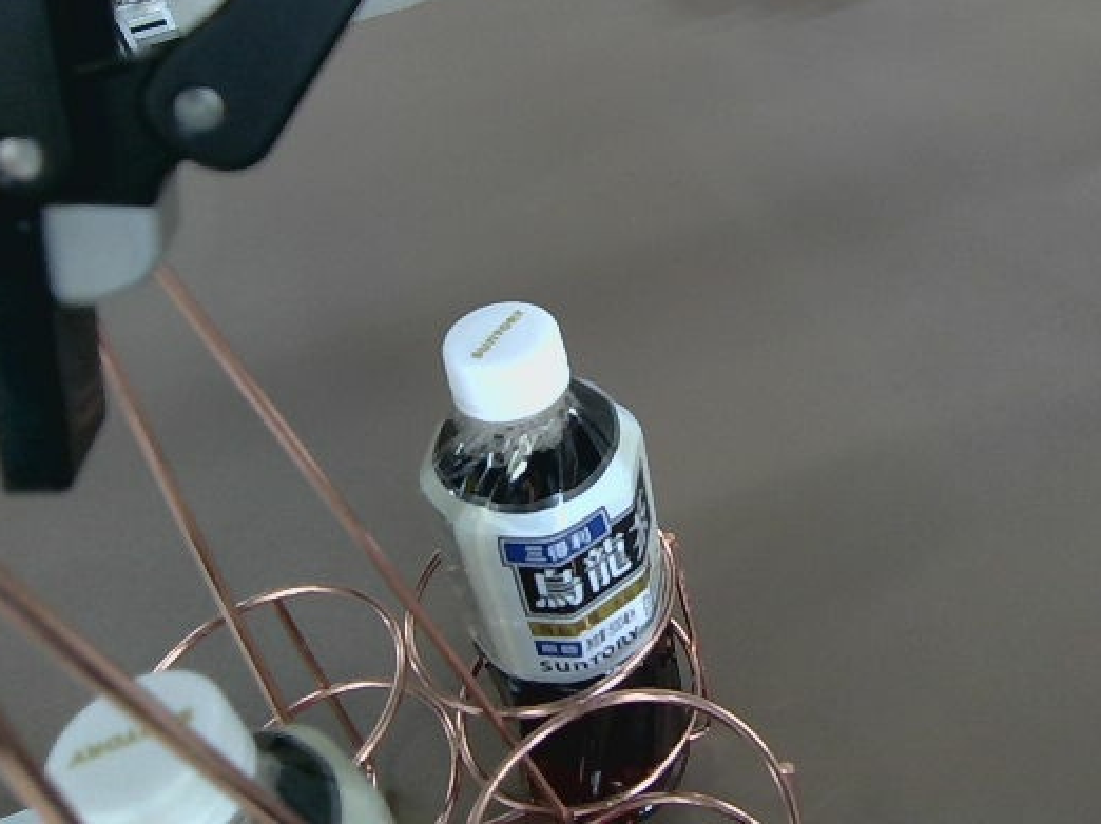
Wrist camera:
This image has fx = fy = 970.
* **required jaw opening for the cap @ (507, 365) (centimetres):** 2.9
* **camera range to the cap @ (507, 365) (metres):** 0.240
